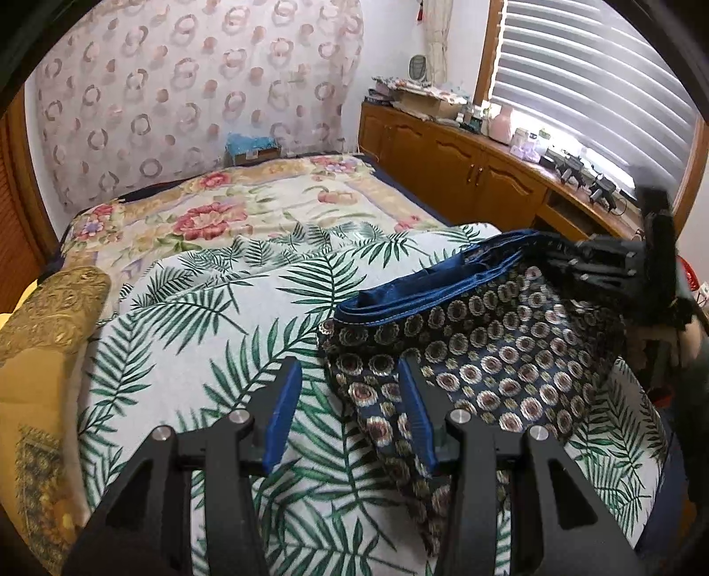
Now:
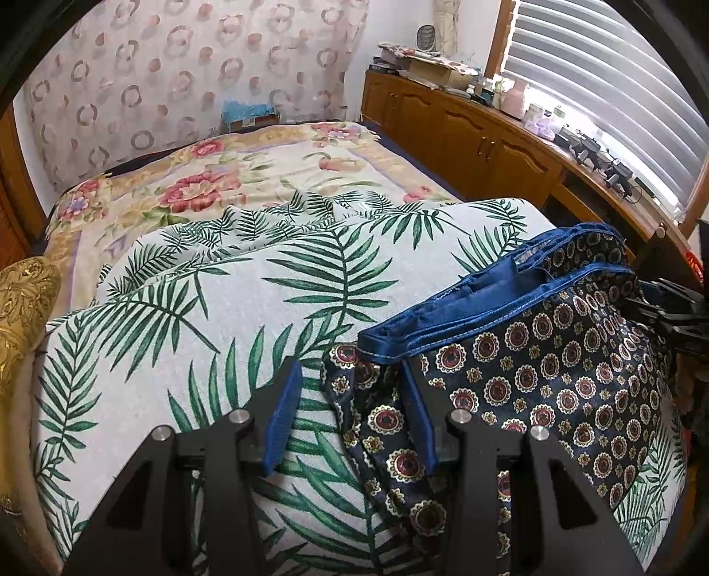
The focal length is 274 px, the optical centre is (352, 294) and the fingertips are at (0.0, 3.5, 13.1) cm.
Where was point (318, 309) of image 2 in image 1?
[314, 308]
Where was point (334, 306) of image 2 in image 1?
[325, 306]
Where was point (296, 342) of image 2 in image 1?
[299, 328]
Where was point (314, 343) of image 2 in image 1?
[311, 328]
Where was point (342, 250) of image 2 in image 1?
[331, 269]
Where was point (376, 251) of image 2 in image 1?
[355, 270]
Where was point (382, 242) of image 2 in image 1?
[360, 263]
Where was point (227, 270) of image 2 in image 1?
[251, 283]
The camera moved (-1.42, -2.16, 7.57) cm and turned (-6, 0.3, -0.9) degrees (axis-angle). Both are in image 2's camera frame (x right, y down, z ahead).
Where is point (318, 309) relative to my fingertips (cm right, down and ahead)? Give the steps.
Match in image 1: (314, 308)
Lens distortion: small
Without the rotation = (314, 308) rotated by (6, -0.3, 0.9) degrees = (313, 279)
Shift in y = 279 - 309 = -30 px
Pixels from centre = 279 - 294 = -15 px
Depth = (focal length * move down - pixels from centre * move ahead) / shift = (274 * (-2.16) - (-15) * 7.57) / (-30) = (-591.84 - (-113.55)) / (-30) = -478.29 / (-30) = 15.9 cm
Right of the camera = (x - centre x) * depth / focal length = (318 - 352) * 15.9 / 274 = -2.0 cm
Down from the camera = (y - centre y) * depth / focal length = (309 - 294) * 15.9 / 274 = 0.9 cm
From the fingertips = (right, down, depth) - fingertips = (-2.0, 0.9, 15.9) - (0.0, 3.5, 13.1) = (-2.0, -2.6, 2.8) cm
Between the fingers? no
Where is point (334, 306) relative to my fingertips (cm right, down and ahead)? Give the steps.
Match in image 1: (325, 306)
Lens distortion: small
Without the rotation = (325, 306) rotated by (6, -0.3, 0.9) degrees = (324, 277)
Shift in y = 277 - 306 = -29 px
Pixels from centre = 277 - 294 = -17 px
Depth = (focal length * move down - pixels from centre * move ahead) / shift = (274 * (-2.16) - (-17) * 7.57) / (-29) = (-591.84 - (-128.69)) / (-29) = -463.15 / (-29) = 16.0 cm
Right of the camera = (x - centre x) * depth / focal length = (334 - 352) * 16.0 / 274 = -1.1 cm
Down from the camera = (y - centre y) * depth / focal length = (306 - 294) * 16.0 / 274 = 0.7 cm
From the fingertips = (right, down, depth) - fingertips = (-1.1, 0.7, 16.0) - (0.0, 3.5, 13.1) = (-1.1, -2.8, 2.9) cm
Between the fingers? no
